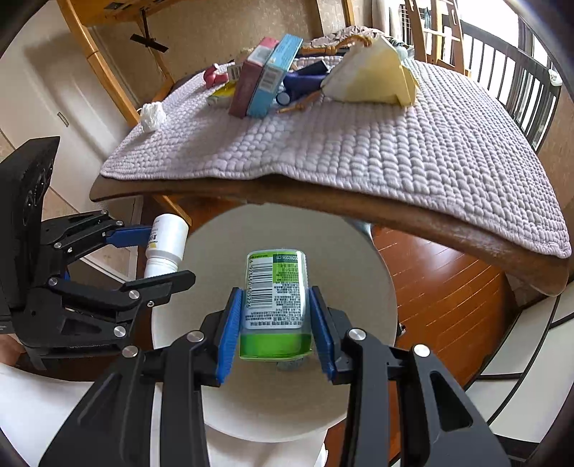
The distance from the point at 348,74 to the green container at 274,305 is 219 millimeters.
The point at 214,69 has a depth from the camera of 312 millimeters.
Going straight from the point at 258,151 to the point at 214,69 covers 290 millimeters.
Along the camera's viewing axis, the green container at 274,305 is 96 millimeters out.
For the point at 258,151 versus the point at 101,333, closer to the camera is the point at 101,333.
